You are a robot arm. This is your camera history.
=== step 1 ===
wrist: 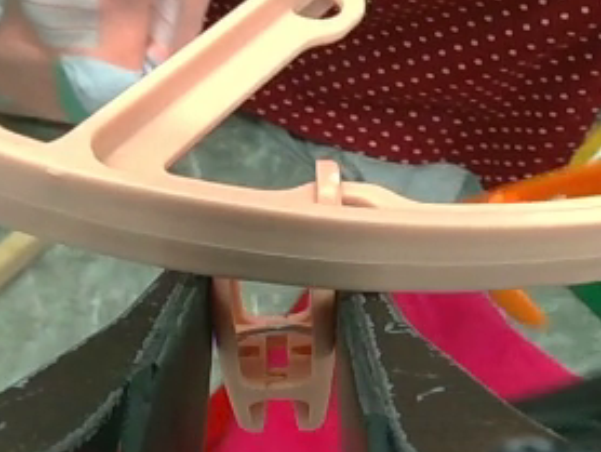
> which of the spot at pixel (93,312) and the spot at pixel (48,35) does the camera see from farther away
The spot at pixel (93,312).
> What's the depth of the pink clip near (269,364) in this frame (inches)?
5.3in.
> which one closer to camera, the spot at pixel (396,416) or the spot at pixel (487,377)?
The spot at pixel (396,416).
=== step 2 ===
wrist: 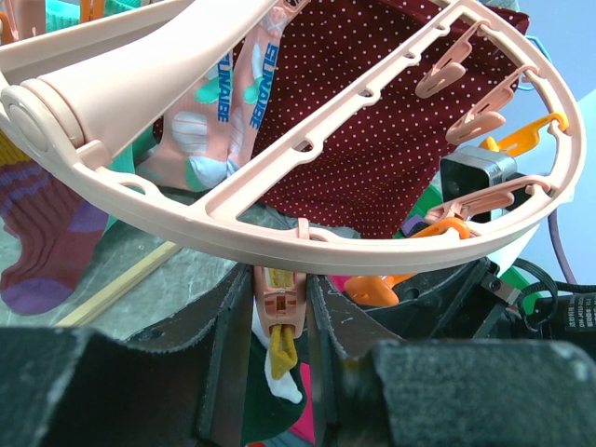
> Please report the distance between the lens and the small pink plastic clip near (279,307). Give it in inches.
5.2in.
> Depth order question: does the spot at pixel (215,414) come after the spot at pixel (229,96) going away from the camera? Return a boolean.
False
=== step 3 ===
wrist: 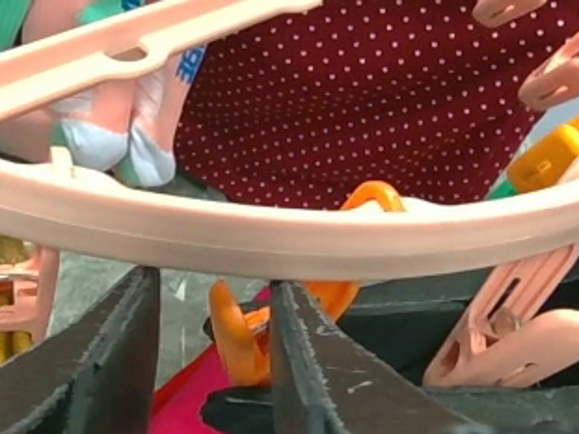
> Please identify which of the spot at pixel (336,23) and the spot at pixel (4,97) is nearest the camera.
The spot at pixel (4,97).
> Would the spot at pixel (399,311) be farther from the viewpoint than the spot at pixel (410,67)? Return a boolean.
False
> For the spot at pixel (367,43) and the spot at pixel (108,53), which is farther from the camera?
The spot at pixel (367,43).
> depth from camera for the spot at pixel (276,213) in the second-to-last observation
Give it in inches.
25.4in.
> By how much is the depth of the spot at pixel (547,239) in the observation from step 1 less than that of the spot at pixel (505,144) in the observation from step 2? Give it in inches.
4.8in.
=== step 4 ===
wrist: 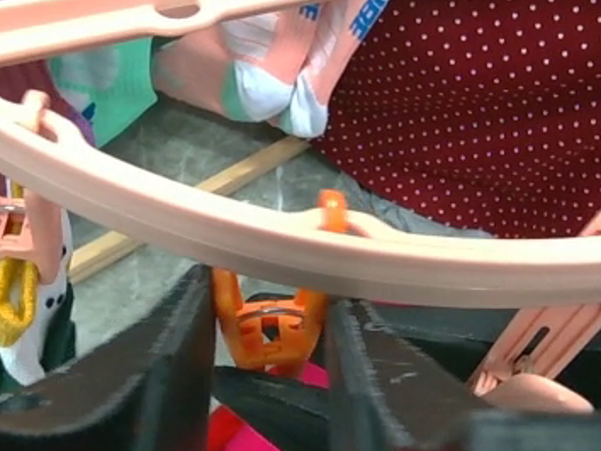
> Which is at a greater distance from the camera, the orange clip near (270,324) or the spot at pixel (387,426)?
The orange clip near (270,324).
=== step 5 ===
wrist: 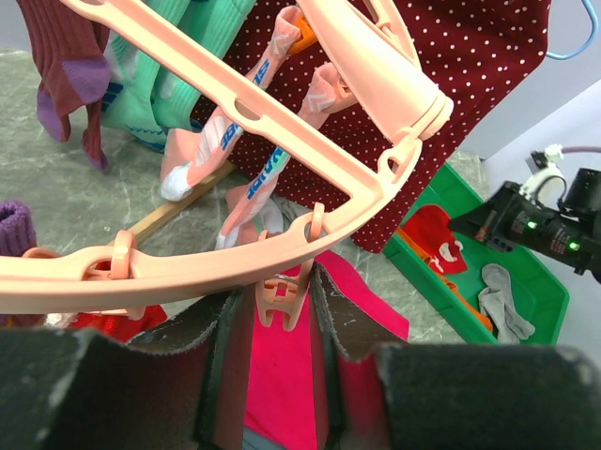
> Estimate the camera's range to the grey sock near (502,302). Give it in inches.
26.8in.
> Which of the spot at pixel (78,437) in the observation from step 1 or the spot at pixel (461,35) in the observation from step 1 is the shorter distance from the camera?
The spot at pixel (78,437) in the observation from step 1.
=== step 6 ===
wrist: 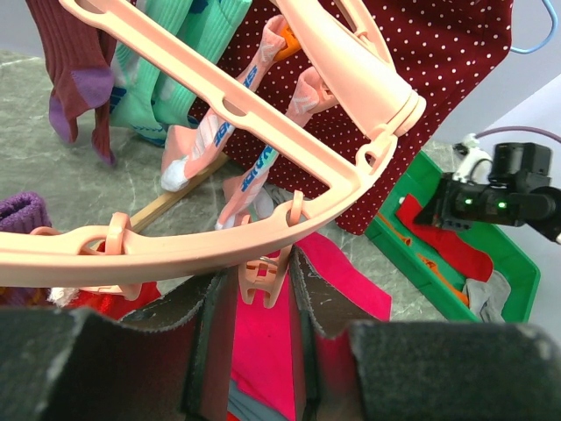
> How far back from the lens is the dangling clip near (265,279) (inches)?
6.2in.
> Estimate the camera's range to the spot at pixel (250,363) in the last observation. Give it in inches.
16.8in.
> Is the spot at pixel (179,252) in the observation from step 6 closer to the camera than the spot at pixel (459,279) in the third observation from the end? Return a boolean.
True
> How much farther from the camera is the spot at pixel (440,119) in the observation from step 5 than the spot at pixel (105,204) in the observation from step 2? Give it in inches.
1.9in.
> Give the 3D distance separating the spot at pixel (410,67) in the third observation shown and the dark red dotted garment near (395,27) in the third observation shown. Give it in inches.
1.2in.
